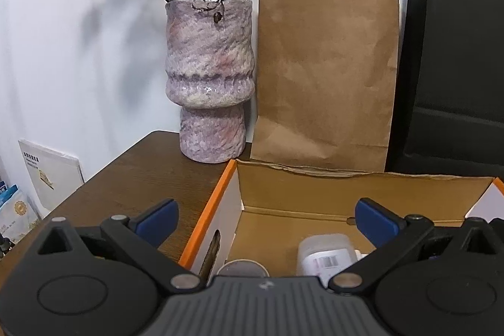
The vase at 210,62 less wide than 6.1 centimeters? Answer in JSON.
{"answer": false}

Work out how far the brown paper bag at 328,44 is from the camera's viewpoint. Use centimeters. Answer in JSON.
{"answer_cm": 35.7}

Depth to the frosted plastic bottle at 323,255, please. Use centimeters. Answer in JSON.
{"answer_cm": 17.9}

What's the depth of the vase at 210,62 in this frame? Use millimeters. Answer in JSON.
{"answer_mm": 340}

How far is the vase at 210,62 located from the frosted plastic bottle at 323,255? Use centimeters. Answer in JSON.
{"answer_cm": 26.3}

